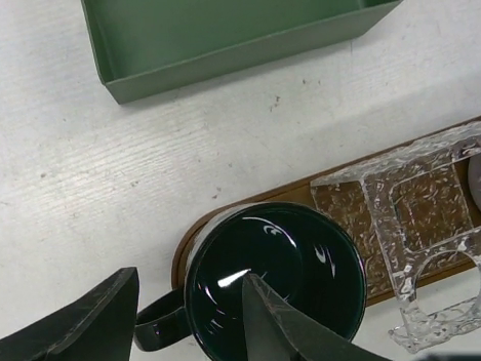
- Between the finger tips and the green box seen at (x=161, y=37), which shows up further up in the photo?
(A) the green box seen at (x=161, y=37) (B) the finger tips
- A
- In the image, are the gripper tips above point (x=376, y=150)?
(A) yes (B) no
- B
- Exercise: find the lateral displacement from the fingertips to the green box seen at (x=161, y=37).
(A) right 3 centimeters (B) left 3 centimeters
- B
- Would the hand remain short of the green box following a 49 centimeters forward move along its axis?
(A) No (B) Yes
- A
